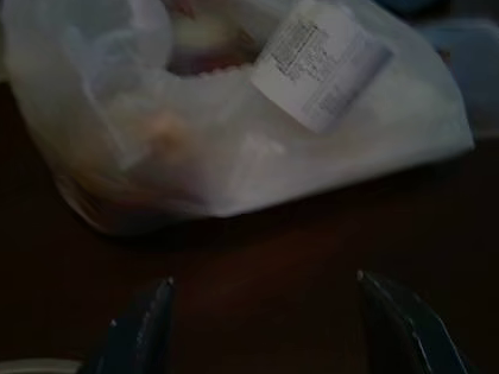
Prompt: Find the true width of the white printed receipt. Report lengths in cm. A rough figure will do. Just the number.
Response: 6

